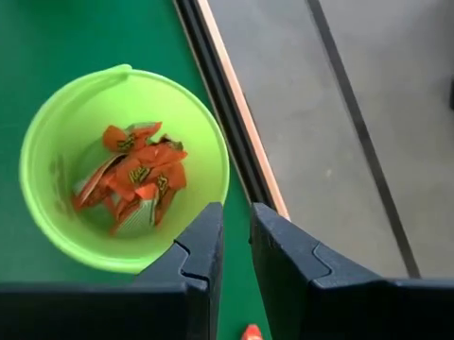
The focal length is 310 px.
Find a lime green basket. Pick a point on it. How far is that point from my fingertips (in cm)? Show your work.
Where the fingertips would meet: pixel (242, 221), depth ≈ 10.9 cm
Lime green basket: pixel (122, 95), depth ≈ 26.1 cm
Ahead = object depth - fingertip depth = 26.1 - 10.9 = 15.2 cm
Right of the fingertips ≈ -8.8 cm
Down from the fingertips ≈ -8.1 cm
Straight-line distance = sqrt(ahead^2 + right^2 + down^2) = sqrt(15.2^2 + (-8.8)^2 + (-8.1)^2) = 19.3 cm
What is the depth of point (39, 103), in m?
0.314
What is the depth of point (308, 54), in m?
1.534
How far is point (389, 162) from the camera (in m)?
1.606
